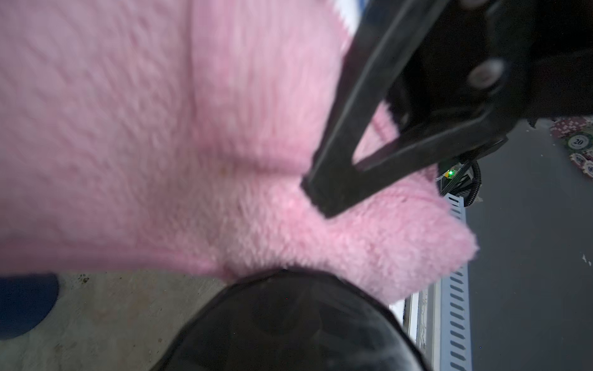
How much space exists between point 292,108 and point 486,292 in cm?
40.0

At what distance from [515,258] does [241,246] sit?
0.46 metres

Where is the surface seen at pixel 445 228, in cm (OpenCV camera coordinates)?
(5.4, 1.5, 7.8)

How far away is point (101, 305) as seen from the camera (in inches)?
8.50

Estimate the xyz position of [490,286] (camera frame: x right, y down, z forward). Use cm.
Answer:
(27.8, 13.5, 30.5)

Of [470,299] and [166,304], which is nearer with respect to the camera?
[166,304]

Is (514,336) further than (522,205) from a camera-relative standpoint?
No

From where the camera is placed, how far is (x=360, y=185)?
0.07 metres

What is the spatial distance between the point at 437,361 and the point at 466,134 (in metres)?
0.30

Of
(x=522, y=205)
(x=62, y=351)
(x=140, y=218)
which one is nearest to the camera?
(x=140, y=218)

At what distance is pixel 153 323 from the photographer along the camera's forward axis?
21.7 cm

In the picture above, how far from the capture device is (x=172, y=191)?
54 mm

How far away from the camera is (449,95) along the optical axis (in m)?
0.07

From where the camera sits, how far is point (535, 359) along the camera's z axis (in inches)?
10.80

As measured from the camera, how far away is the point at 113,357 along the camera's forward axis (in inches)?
7.81

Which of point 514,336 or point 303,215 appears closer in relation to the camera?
point 303,215

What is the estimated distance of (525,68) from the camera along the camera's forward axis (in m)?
0.06

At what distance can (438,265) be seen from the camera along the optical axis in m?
0.08

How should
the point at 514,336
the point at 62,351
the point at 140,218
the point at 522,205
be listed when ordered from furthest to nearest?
the point at 522,205 → the point at 514,336 → the point at 62,351 → the point at 140,218

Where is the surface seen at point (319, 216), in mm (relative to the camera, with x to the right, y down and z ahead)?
(7, 9, 66)

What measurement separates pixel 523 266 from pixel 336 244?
0.44 metres

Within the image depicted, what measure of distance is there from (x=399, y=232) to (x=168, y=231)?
75 mm

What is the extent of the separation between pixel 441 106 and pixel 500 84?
0.049 ft
